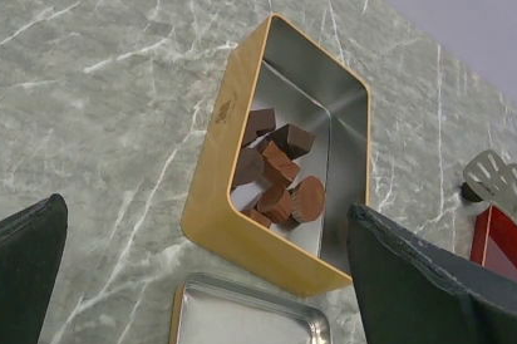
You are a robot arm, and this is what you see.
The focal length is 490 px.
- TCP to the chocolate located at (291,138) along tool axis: 0.16 m
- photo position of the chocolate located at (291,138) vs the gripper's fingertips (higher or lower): higher
